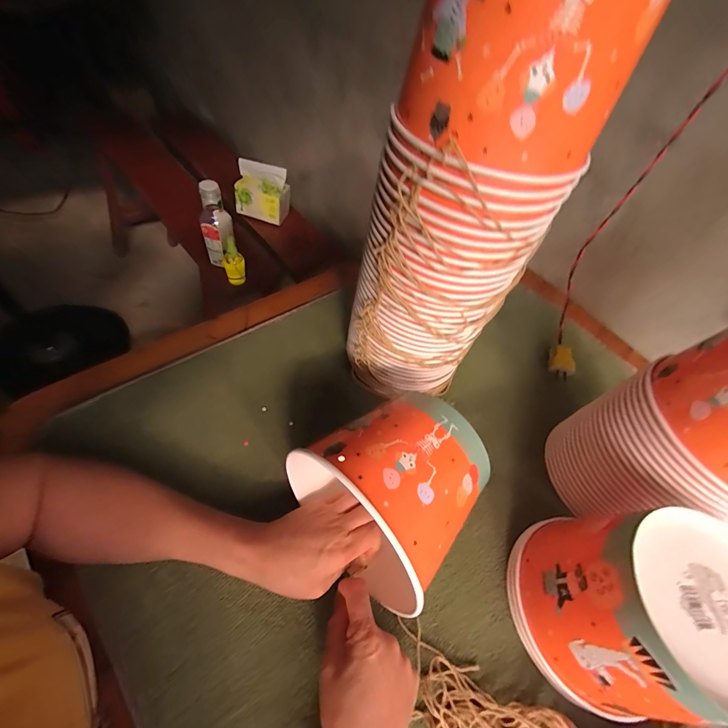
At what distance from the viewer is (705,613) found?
0.24 metres

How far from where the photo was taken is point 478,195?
0.798ft

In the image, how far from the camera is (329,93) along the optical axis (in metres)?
1.17

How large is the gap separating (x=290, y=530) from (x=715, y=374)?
0.40 m

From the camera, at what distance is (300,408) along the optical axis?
1.428 ft

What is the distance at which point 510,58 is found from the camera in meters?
0.19

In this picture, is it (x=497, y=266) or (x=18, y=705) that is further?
(x=497, y=266)

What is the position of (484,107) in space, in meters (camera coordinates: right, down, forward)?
(0.074, -0.159, 0.209)

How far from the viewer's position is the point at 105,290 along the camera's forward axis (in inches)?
57.37

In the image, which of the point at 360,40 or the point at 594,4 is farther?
the point at 360,40

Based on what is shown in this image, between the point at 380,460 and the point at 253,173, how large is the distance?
941 mm

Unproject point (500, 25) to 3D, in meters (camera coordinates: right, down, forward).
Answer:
(0.074, -0.183, 0.183)

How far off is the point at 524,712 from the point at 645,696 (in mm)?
101

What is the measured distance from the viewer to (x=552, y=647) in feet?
1.00

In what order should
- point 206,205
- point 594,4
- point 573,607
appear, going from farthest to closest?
point 206,205 → point 573,607 → point 594,4

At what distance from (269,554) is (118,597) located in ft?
0.45

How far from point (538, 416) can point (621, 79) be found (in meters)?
0.40

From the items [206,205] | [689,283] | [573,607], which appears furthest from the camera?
[206,205]

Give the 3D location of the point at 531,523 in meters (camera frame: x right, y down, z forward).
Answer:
(0.200, 0.190, 0.405)

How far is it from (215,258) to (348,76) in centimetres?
82.2

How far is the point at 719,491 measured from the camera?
289 millimetres

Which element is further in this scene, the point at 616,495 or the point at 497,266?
the point at 616,495

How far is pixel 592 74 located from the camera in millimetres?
196
